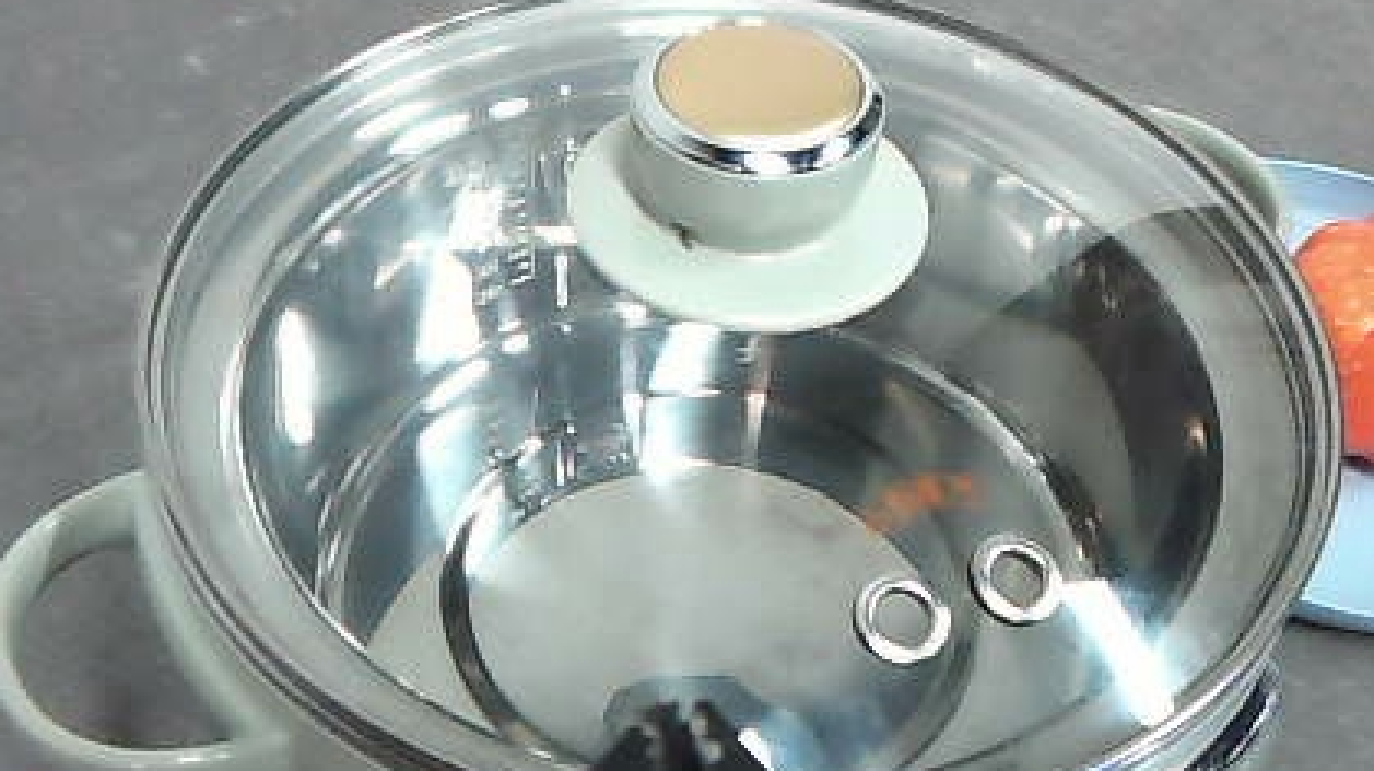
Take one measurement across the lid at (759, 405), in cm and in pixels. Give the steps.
True size ≈ 23.3 cm
Opposite edges: (149, 364), (1337, 445)
Apparent size = sqrt((1337 - 149)^2 + (445 - 364)^2) = 1191 px
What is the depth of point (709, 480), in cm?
40.9
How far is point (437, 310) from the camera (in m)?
0.380
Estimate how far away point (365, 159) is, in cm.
35.1
